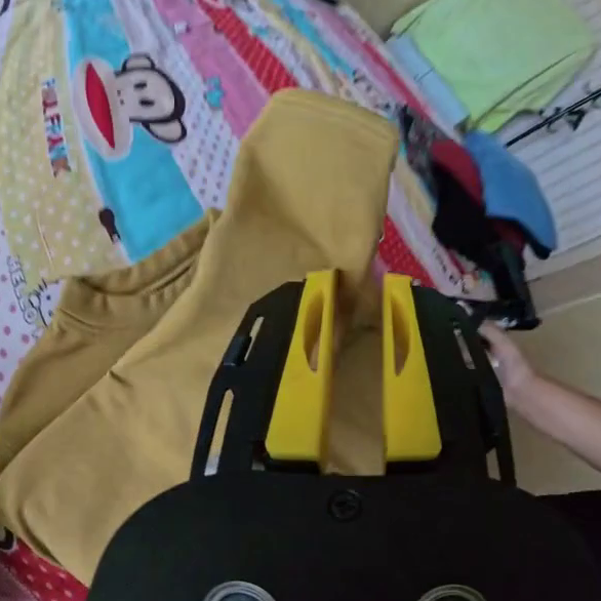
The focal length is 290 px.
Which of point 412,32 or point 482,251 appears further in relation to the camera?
point 412,32

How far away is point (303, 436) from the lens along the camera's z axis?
0.067m

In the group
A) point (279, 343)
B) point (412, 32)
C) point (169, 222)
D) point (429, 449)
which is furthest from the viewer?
point (412, 32)

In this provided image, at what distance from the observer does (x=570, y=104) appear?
1.016 meters

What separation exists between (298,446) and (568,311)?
184.7 centimetres

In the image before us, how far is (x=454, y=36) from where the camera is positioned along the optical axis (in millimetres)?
1102

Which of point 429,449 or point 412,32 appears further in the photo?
point 412,32

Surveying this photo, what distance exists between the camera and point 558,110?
43.15 inches

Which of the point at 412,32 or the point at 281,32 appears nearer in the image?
the point at 281,32

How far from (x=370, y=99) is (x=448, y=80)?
1259mm

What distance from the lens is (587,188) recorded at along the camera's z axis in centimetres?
128.3

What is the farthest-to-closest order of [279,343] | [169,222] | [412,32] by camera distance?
[412,32], [169,222], [279,343]

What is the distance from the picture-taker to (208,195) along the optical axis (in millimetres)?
325

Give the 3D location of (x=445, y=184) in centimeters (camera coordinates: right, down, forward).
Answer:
(34.4, -28.2, 60.0)

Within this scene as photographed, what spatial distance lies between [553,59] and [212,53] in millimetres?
1921

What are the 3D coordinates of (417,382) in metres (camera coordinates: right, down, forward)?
(0.032, 0.023, 0.074)

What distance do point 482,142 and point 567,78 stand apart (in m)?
1.558

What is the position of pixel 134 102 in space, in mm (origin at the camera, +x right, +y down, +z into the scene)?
(-229, -246, 293)

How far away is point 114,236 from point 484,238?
66.7 cm

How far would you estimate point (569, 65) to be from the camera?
82.2cm

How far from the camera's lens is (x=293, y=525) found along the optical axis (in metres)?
0.046

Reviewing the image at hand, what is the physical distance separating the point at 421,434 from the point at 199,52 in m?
0.589

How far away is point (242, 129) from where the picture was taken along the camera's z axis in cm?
37.8
